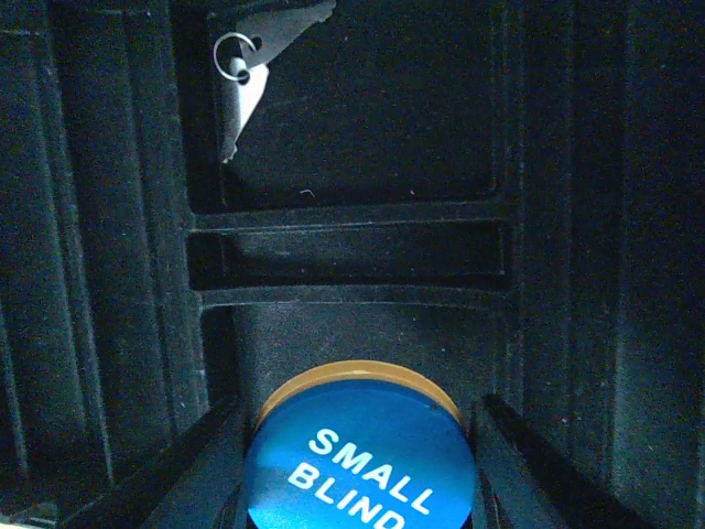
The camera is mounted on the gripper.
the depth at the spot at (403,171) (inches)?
I'd estimate 5.2in.
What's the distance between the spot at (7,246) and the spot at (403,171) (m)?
That's roughly 0.154m.
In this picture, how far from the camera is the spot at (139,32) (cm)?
Close to 14.5cm.
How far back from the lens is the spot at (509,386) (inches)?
4.7in.
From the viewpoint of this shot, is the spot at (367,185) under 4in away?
No
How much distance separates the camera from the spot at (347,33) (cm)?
That's 13.2cm.
